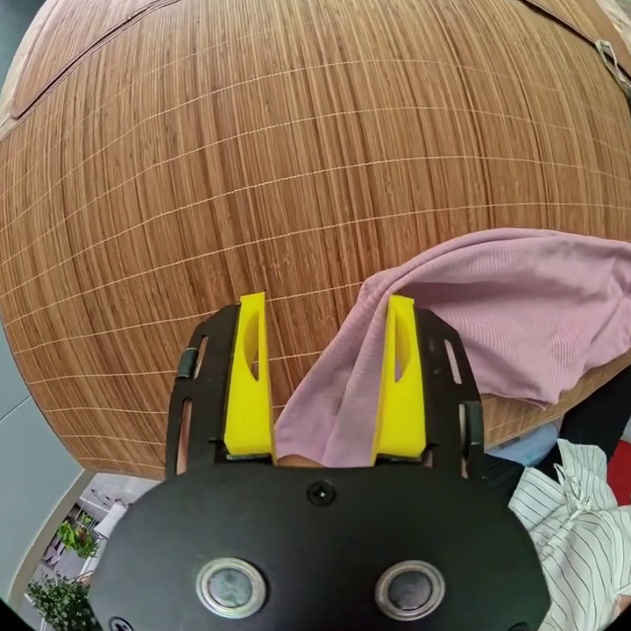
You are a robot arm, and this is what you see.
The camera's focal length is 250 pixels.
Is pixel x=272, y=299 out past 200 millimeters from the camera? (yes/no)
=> yes
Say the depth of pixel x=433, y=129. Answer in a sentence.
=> The distance from the camera to pixel x=433, y=129 comes out to 259 millimeters.
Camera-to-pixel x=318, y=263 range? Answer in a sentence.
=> The range from the camera to pixel x=318, y=263 is 333 millimeters.
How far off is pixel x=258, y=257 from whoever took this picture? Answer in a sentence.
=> The range from the camera to pixel x=258, y=257 is 332 millimeters.
